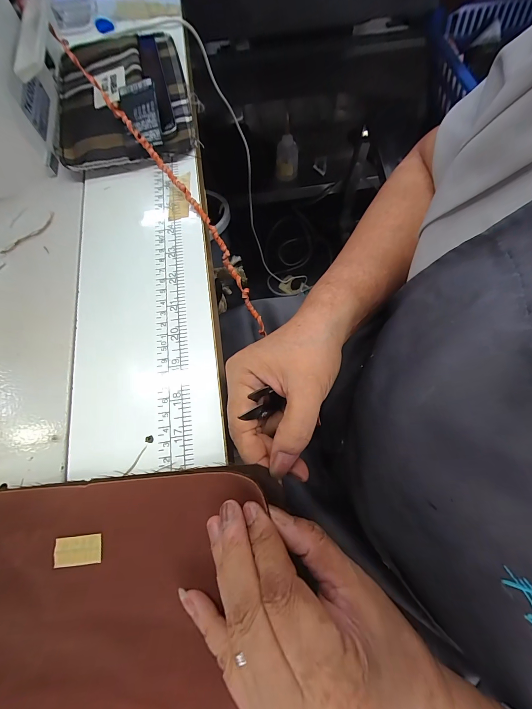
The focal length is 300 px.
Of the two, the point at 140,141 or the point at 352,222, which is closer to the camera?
the point at 140,141

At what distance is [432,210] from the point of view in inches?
7.78

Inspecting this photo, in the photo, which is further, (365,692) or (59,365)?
(59,365)

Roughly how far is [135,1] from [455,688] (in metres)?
0.702

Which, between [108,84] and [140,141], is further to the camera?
[108,84]

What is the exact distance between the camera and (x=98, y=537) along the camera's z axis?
18.0 cm

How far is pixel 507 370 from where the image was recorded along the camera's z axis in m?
0.146

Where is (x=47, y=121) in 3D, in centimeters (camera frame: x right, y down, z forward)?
(-20.9, -22.3, 28.7)

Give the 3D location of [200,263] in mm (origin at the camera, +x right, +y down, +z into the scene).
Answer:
(-54, -76, 250)

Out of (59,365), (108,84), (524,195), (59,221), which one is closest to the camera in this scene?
(524,195)

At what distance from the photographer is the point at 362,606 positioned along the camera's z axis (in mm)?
144

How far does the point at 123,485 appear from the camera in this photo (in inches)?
7.50

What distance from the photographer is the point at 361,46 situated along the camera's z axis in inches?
47.08

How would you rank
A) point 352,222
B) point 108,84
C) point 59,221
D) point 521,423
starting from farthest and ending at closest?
point 352,222
point 108,84
point 59,221
point 521,423

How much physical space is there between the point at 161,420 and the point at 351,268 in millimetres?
184

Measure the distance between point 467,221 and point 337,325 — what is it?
102mm

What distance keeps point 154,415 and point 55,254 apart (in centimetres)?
17.3

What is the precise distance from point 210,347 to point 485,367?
0.169m

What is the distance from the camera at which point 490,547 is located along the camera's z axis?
0.147 m

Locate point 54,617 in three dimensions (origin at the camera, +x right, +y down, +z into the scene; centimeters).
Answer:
(-11.9, 14.8, 16.9)

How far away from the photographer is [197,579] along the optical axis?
17.2cm

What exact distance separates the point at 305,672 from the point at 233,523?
65mm

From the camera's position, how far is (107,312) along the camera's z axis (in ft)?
0.777
